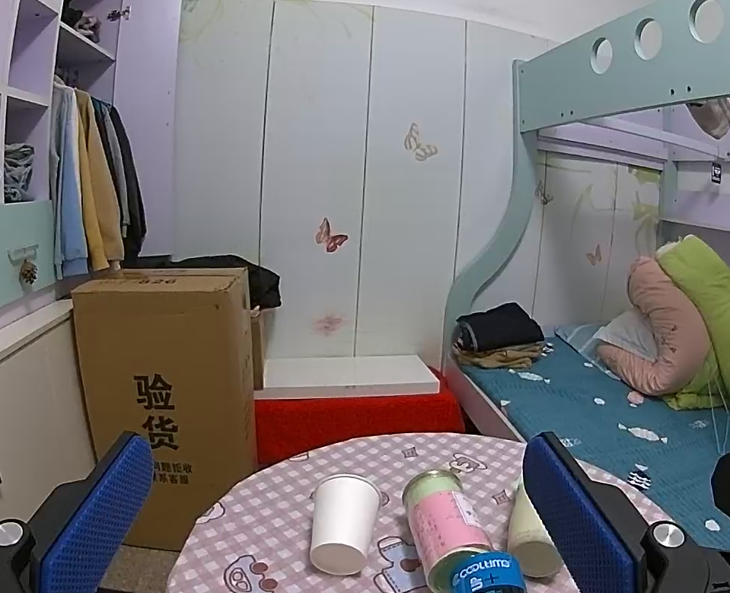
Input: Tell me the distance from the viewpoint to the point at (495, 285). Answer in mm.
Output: 1971 millimetres
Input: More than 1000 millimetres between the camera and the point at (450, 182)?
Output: yes
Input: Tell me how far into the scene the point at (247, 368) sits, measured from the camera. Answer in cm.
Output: 130.0 centimetres
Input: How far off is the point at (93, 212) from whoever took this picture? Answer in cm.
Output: 116.3 centimetres
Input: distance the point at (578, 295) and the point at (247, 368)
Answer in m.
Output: 1.558 metres
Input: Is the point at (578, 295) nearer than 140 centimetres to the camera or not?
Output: no
